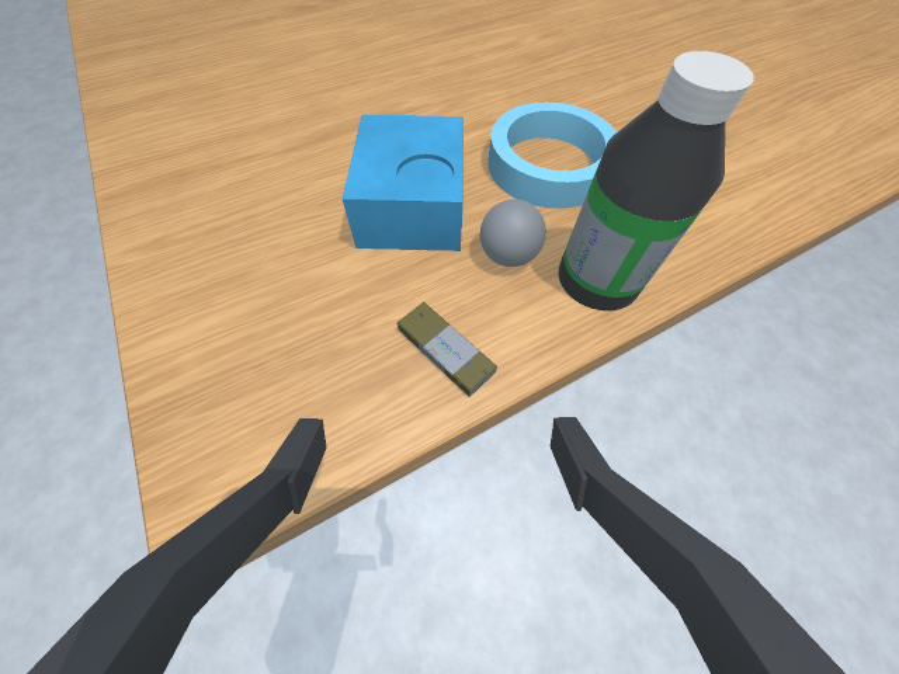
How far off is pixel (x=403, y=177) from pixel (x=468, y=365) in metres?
~0.130 meters

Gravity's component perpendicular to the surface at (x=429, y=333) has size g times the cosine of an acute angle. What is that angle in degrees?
~0 deg

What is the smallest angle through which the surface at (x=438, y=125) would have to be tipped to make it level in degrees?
~0 deg

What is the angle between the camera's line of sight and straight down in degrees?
~30 deg

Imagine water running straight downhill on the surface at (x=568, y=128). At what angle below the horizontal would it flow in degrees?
~90 deg

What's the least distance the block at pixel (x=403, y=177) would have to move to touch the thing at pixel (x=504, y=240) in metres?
~0.012 meters

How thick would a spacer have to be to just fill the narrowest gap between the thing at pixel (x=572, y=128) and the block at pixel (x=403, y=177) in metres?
~0.023 meters

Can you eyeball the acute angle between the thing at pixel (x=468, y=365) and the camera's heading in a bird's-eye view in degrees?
~46 deg

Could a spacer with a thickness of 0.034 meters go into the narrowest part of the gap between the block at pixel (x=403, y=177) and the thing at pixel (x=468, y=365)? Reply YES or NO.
YES

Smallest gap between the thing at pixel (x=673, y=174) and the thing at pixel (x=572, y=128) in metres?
~0.040 meters

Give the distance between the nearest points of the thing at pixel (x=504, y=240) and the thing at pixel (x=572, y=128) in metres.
~0.035 meters

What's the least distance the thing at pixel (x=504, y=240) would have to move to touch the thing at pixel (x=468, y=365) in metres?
~0.052 meters

